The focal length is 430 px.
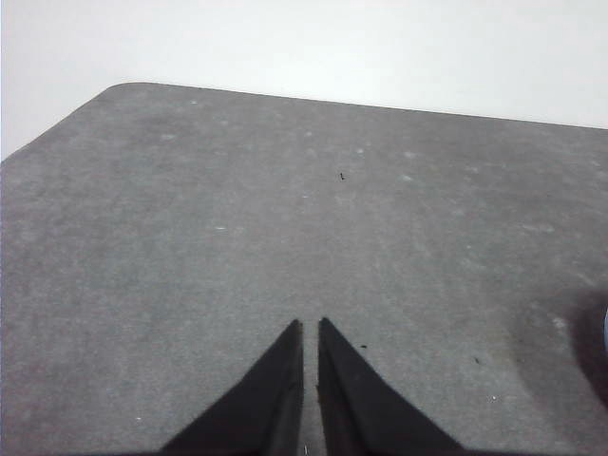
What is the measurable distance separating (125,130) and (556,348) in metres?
0.50

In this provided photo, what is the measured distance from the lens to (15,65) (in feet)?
2.22

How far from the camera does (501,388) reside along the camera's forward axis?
262 mm

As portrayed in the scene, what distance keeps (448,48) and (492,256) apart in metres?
0.43

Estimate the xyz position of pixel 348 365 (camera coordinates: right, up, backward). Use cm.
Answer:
(0.8, -3.0, -9.4)

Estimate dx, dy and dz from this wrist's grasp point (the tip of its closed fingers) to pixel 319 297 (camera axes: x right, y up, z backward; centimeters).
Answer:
(0.5, -2.1, -18.9)

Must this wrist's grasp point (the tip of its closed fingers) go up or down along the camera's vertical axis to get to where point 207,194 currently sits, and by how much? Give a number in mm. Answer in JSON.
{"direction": "up", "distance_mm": 63}

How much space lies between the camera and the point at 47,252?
1.062ft

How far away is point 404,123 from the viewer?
66.4 cm

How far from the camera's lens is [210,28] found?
0.66m

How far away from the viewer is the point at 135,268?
0.32 meters

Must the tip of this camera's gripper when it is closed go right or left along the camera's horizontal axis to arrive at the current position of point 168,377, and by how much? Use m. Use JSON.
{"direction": "left", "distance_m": 0.081}

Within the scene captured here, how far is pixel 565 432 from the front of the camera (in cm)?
24.0

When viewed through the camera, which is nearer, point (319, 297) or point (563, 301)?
point (319, 297)

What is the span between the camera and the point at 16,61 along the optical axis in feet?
2.21

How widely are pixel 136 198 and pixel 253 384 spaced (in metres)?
0.35

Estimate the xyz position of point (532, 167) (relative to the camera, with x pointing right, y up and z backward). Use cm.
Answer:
(28.9, 7.9, -56.7)

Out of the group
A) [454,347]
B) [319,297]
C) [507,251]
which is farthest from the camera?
[507,251]

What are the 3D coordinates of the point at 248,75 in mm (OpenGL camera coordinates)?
(-101, 246, -696)

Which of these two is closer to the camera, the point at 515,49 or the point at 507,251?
the point at 507,251

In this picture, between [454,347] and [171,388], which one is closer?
[171,388]

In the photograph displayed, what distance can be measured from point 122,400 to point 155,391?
0.055 feet

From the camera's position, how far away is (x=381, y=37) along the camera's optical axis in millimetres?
667

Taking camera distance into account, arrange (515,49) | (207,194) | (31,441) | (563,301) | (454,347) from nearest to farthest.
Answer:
(31,441), (454,347), (563,301), (207,194), (515,49)

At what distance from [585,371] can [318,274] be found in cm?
18.9

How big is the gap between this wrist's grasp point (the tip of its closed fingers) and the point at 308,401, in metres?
0.13

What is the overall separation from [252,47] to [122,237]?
1.440 ft
